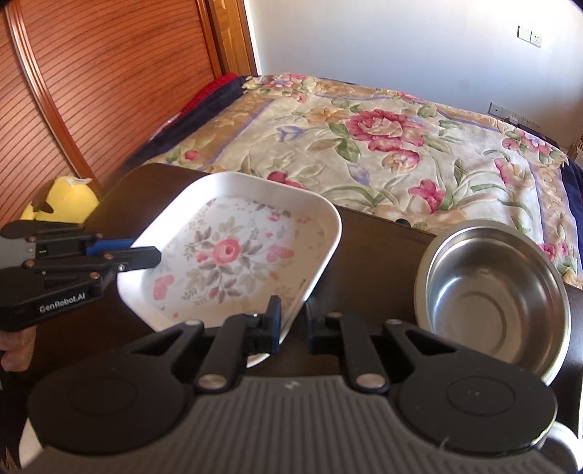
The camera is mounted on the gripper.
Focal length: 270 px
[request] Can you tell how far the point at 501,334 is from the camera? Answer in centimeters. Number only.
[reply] 15.1
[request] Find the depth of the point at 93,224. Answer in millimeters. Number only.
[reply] 283
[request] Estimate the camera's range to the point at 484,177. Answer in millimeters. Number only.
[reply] 619
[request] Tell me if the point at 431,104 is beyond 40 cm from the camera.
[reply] yes
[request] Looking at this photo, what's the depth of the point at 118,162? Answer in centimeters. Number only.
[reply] 72.5
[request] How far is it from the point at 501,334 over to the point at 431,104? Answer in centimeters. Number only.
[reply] 102.2
